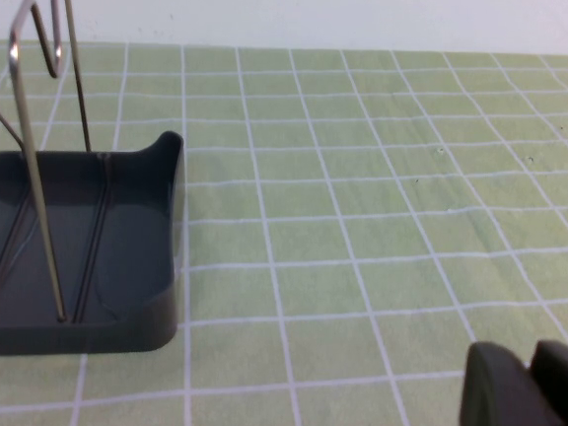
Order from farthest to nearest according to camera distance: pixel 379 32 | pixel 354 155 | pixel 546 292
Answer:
1. pixel 379 32
2. pixel 354 155
3. pixel 546 292

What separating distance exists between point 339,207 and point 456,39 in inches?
12.15

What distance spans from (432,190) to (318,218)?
0.098m

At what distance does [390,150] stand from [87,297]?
0.267 m

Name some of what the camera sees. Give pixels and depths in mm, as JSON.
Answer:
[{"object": "rack", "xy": [79, 271], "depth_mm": 361}]

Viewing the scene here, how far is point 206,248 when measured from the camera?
38.2 centimetres

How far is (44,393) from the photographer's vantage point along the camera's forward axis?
29.4 centimetres

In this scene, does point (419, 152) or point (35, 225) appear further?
point (419, 152)

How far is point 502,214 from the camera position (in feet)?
1.438

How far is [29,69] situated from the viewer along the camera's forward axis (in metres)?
0.540

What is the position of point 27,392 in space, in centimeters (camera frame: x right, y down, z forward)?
(-12.6, 8.8, 29.4)

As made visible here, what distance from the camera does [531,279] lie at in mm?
388

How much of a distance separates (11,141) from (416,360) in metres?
0.335

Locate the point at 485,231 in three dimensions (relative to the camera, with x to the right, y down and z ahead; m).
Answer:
(0.141, 0.013, 0.422)

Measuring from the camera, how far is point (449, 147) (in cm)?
50.2

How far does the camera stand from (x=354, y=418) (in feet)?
0.980

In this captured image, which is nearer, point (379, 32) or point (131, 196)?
point (131, 196)

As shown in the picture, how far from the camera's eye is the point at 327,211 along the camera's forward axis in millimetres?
423
